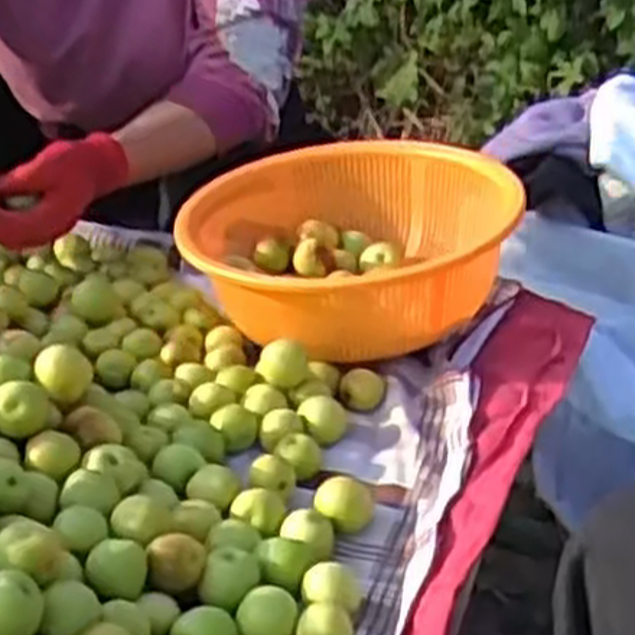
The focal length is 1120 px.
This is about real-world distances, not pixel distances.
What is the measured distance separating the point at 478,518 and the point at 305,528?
0.10 metres

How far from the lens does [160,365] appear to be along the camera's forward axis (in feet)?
2.66

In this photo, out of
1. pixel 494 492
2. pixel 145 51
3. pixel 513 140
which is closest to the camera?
pixel 494 492

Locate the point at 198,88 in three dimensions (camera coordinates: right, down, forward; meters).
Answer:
(-0.109, -0.209, 1.056)

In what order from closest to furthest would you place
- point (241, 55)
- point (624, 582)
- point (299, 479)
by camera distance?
point (624, 582)
point (299, 479)
point (241, 55)

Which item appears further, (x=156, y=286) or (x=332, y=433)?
(x=156, y=286)

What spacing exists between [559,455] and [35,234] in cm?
64.4

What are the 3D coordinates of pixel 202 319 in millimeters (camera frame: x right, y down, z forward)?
(-88, 2, 872)

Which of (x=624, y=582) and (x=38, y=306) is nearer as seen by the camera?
(x=624, y=582)

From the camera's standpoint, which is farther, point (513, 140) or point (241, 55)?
point (513, 140)

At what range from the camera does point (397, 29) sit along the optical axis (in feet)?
7.73

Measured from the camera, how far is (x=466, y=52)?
2233 mm

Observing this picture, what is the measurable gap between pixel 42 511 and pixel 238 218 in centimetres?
39.3

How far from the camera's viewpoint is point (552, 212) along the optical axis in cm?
164.6

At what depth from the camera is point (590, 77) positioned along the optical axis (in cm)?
214.4

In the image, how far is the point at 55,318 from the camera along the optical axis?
0.86m

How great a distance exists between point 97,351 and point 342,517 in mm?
249

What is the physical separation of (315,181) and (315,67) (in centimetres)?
147.0

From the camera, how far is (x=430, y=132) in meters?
2.21

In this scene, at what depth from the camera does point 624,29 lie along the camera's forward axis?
80.70 inches

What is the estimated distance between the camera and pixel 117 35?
1197 mm

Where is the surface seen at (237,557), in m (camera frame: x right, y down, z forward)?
(-0.043, 0.130, 0.605)

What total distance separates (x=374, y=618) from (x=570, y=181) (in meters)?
1.16
